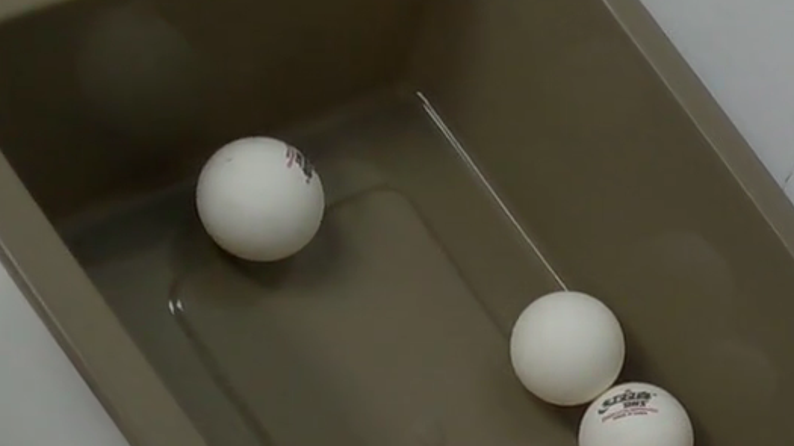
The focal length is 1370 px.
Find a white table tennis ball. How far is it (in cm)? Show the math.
Pixel: (260, 194)
Edges: (197, 199), (322, 199)
Size in pixels = 322 - 197 = 125 px
Physical size ≈ 3.9 cm
Depth = focal length * physical size / size in pixels = 1370 * 3.9 / 125 = 42.7 cm
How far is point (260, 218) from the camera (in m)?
0.437
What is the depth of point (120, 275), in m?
0.440
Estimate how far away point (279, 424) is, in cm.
44.4
